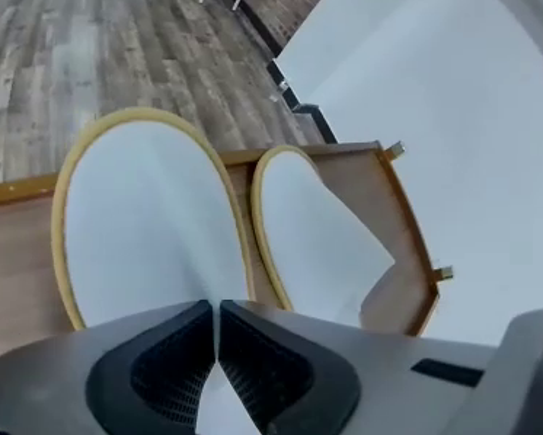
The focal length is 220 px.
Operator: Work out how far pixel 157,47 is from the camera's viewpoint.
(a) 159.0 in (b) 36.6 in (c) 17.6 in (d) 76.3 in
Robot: b
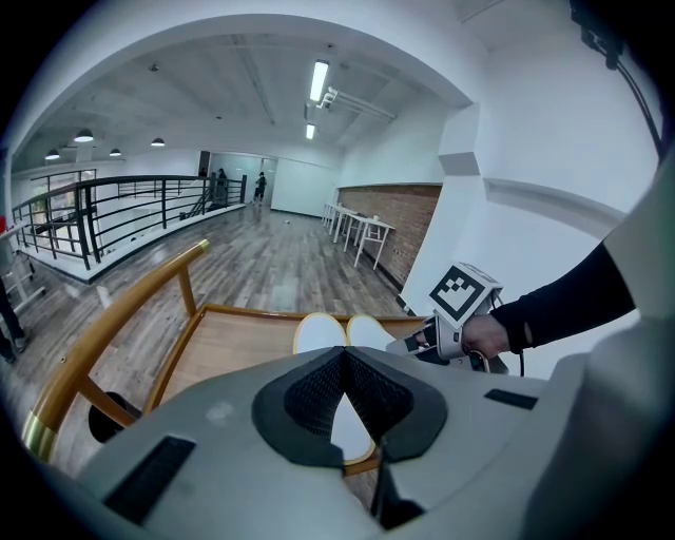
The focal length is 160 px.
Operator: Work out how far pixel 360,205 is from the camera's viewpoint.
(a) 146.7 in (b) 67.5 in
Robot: a
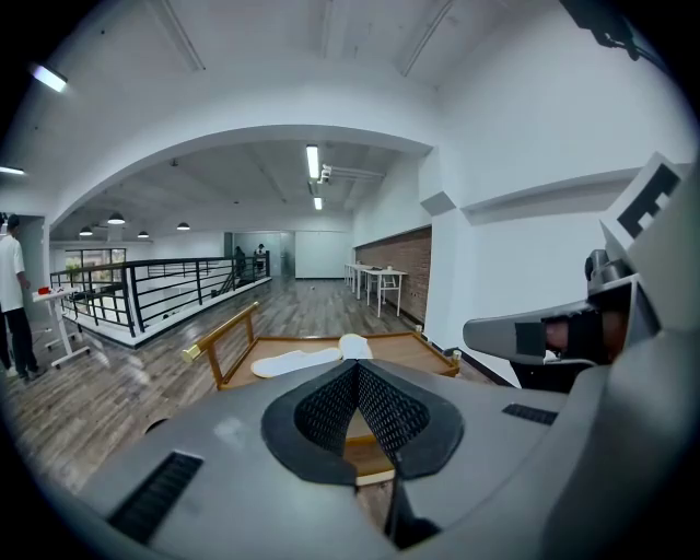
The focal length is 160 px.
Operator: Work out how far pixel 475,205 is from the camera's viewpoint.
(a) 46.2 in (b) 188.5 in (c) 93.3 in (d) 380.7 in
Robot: a
